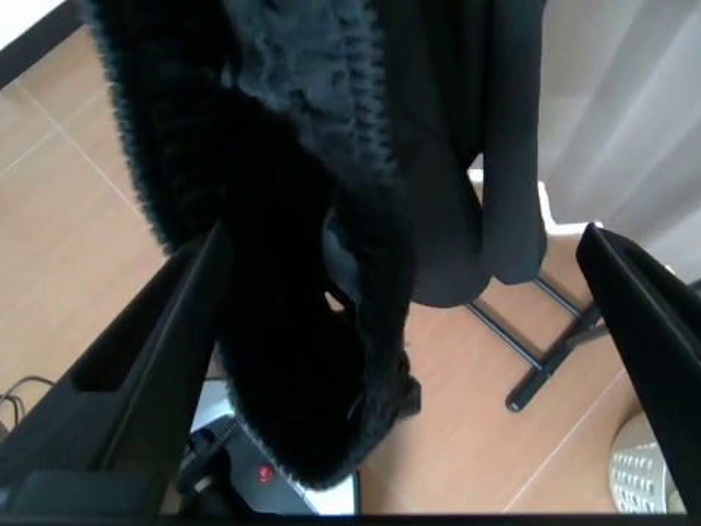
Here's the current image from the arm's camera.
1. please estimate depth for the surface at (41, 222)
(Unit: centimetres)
140.1 cm.
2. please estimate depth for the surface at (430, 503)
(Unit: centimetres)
108.6 cm.
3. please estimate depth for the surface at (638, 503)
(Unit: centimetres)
87.7 cm.
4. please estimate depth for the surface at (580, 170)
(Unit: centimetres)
101.5 cm.
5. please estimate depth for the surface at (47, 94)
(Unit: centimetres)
154.2 cm.
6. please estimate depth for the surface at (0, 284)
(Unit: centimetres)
134.6 cm.
